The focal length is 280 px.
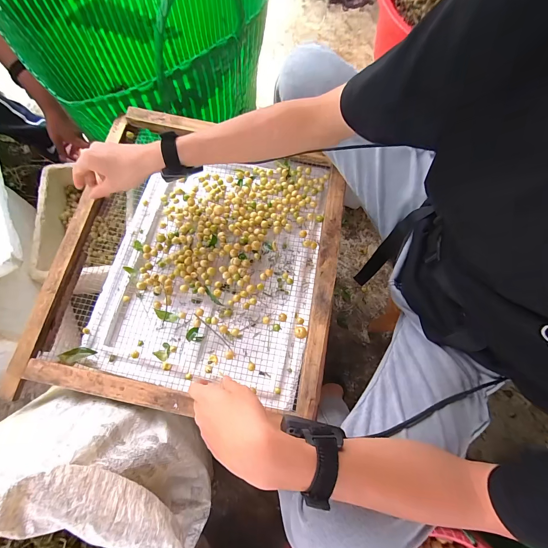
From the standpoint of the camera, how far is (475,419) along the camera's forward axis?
38.1 cm

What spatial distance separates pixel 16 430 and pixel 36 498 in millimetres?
220

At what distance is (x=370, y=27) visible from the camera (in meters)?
1.353

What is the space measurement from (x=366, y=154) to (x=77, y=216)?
0.532 m

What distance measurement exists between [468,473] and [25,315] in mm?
807

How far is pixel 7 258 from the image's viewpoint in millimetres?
469

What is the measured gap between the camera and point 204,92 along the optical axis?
71.5 centimetres

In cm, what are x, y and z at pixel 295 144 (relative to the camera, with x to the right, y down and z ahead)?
(2.9, -18.3, 40.6)

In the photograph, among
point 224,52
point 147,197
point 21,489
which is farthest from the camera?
point 224,52

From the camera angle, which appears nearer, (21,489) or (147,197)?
(21,489)

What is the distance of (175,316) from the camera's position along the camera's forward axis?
45.7 centimetres

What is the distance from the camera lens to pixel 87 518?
0.230 meters

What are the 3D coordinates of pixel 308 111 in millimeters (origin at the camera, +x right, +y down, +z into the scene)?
(42, -205, 368)

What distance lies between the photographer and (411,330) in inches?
19.02

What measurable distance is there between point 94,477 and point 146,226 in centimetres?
42.1

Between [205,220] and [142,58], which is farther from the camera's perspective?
[142,58]

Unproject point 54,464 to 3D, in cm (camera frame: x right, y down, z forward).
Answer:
(-27.1, 23.6, 31.5)

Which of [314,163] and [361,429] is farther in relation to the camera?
[314,163]

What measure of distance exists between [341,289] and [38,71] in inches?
41.64

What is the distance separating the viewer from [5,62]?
781 millimetres

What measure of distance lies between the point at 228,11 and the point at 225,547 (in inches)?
63.31

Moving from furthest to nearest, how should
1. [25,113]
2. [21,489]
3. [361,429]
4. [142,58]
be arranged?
[142,58], [25,113], [361,429], [21,489]

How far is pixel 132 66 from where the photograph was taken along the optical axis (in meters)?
1.086
